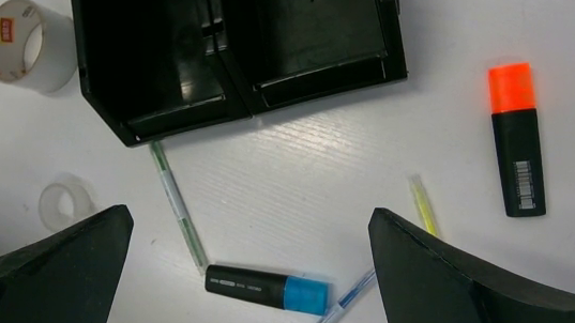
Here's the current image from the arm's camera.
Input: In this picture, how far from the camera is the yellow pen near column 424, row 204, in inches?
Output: 12.2 in
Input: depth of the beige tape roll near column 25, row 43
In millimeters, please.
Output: 456 mm
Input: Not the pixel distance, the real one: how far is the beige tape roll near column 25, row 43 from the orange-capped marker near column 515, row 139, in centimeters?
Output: 48.0 cm
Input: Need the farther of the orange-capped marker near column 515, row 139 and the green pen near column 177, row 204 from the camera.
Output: The green pen
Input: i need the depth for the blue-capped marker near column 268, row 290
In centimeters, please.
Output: 33.6 cm
